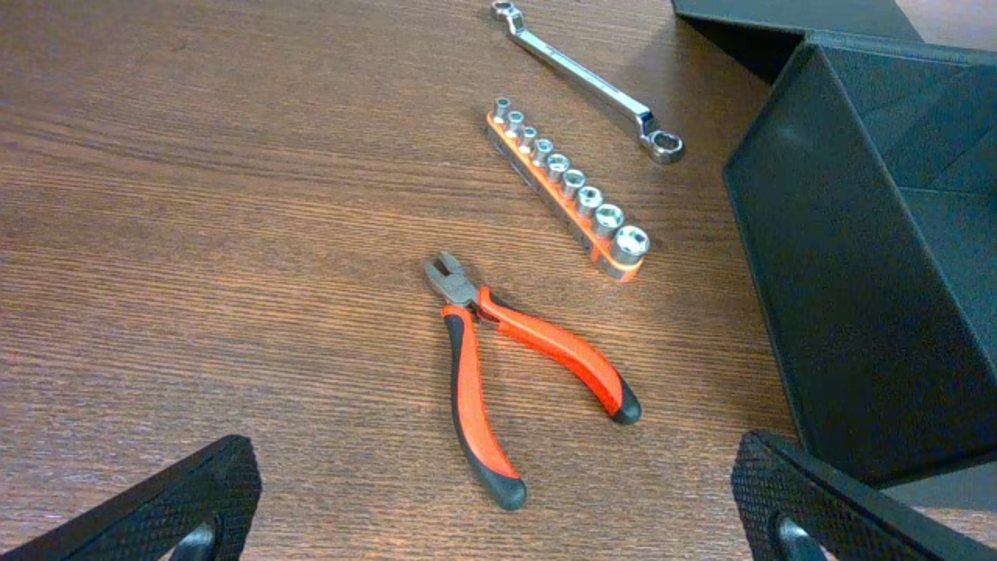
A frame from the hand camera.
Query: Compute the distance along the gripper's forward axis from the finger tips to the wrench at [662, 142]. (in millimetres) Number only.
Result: 225
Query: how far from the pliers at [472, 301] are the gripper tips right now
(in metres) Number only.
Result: 0.123
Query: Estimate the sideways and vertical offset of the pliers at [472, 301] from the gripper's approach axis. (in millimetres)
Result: left by 11, down by 30
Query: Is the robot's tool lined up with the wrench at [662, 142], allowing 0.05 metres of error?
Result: no
